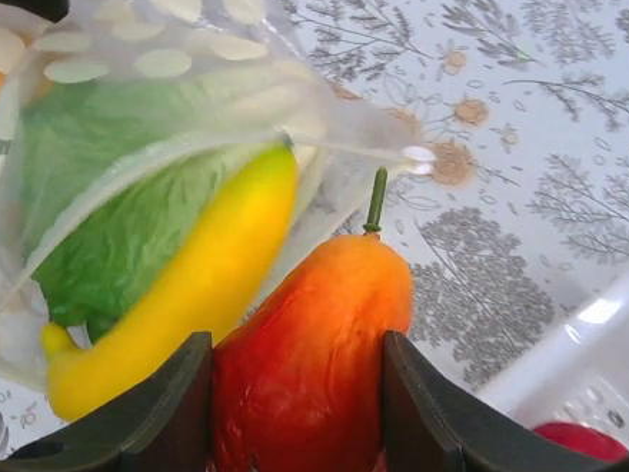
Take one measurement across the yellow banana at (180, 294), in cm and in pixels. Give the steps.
Actual size ≈ 13.5 cm
Edge pixels: (50, 400), (294, 203)
Size in the image = √((294 − 50)² + (400 − 203)²) = 314 px
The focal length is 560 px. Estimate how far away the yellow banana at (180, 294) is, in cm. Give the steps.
Distance from the camera = focal length × actual size ÷ size in the image = 560 × 13.5 ÷ 314 = 24.1 cm
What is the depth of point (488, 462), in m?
0.07
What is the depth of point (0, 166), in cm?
26.0
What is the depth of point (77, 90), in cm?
25.7
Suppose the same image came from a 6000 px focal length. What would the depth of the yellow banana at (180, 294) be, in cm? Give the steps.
Distance from the camera = focal length × actual size ÷ size in the image = 6000 × 13.5 ÷ 314 = 258.0 cm
